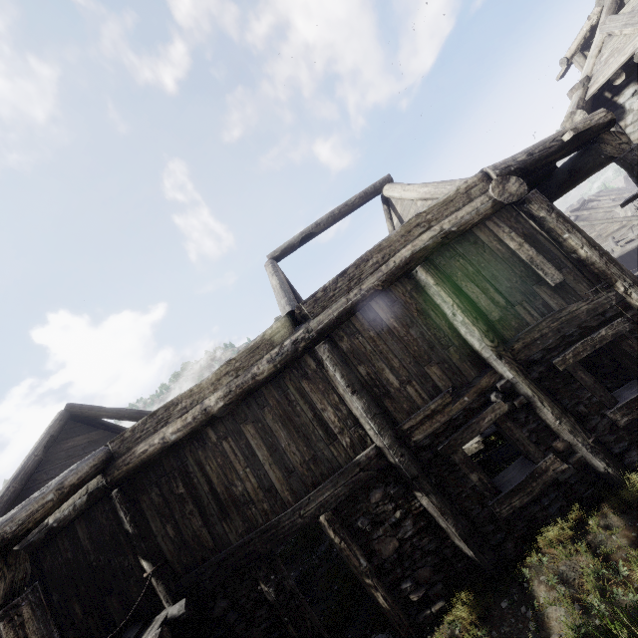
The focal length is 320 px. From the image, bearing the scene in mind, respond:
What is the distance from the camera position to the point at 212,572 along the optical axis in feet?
18.6

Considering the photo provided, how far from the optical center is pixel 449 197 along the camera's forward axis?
241 inches

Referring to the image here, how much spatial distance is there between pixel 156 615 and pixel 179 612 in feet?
2.36

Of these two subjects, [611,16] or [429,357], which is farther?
[611,16]

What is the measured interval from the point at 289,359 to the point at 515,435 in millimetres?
4109

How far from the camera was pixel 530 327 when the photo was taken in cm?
559

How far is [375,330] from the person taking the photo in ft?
19.6

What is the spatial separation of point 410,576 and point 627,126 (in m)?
11.8

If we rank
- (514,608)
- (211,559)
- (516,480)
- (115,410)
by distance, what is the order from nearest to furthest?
(514,608), (516,480), (211,559), (115,410)

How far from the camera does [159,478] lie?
610cm

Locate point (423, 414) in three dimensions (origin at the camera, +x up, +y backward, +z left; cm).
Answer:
(-167, -560, -183)

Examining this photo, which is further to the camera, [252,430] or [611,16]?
[611,16]

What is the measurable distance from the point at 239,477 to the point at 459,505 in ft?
12.7

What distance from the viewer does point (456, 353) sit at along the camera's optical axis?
5758 millimetres

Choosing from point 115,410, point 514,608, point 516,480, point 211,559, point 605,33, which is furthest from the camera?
point 115,410

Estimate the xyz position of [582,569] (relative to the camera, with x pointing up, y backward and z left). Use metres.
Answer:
(-3.31, -4.21, -3.48)

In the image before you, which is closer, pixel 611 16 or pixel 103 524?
pixel 103 524

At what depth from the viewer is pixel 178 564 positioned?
19.1 ft

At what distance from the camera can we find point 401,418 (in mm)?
5668

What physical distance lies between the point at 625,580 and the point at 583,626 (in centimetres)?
73

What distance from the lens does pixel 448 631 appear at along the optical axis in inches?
190

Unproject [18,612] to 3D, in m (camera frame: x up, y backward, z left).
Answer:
(-3.55, -3.86, 3.63)

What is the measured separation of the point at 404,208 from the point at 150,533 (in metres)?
10.5
